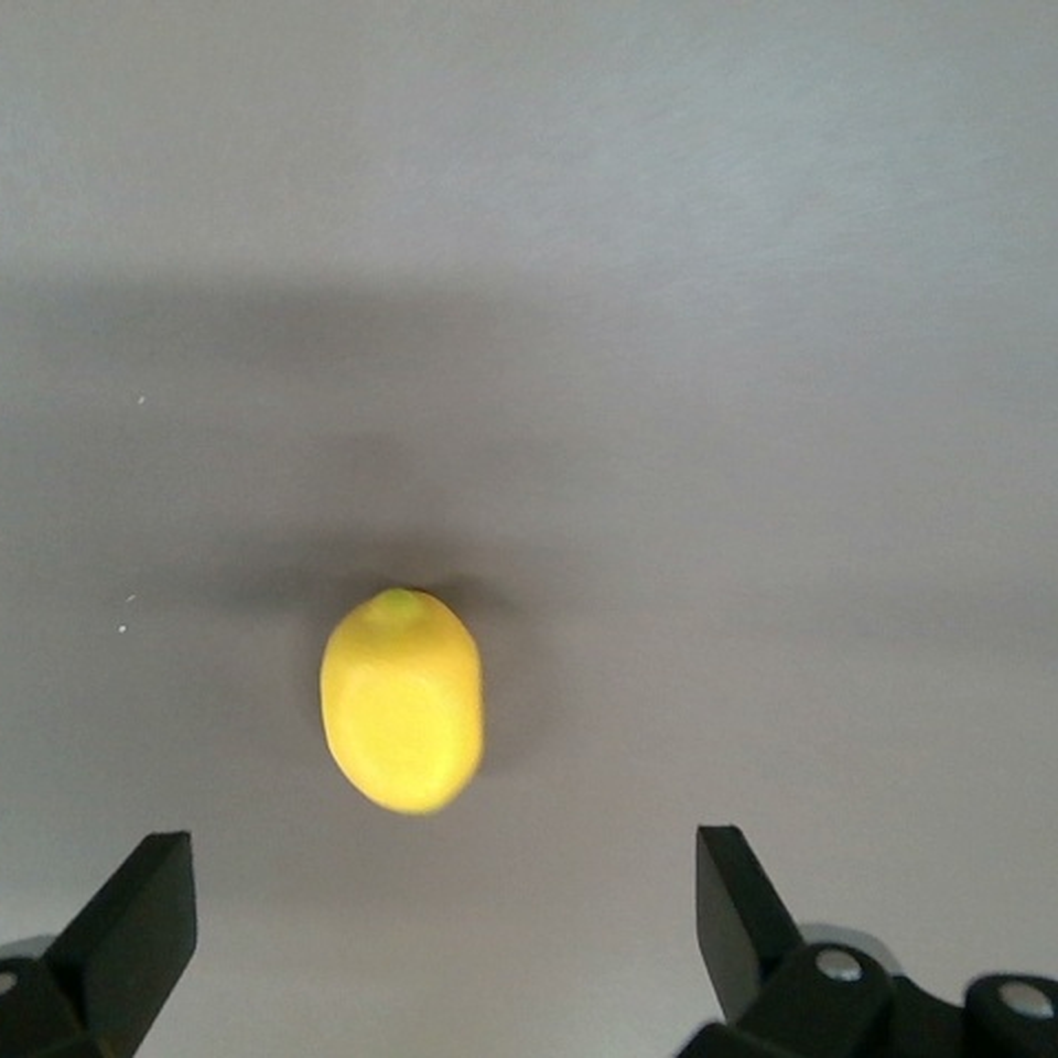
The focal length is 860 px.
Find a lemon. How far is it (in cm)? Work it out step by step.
Position in the image: (400, 671)
Edges: (401, 589), (401, 812)
Span in the image = 812 - 589 = 223 px
Actual span: about 8.3 cm
Depth = focal length * actual span / span in the image = 860 * 8.3 / 223 = 32.0 cm
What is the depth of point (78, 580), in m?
0.347
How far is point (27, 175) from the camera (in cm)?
29.9
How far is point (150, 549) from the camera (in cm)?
34.2
